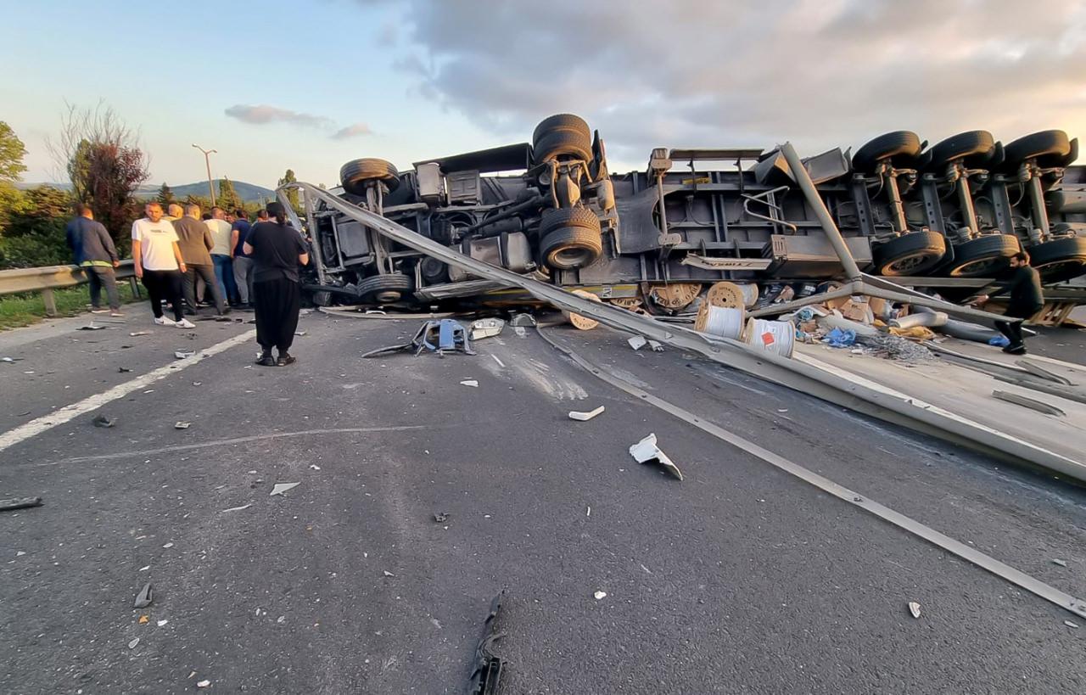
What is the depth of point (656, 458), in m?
2.416
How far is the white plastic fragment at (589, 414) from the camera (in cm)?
301.6
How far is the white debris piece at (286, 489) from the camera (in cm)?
204.9
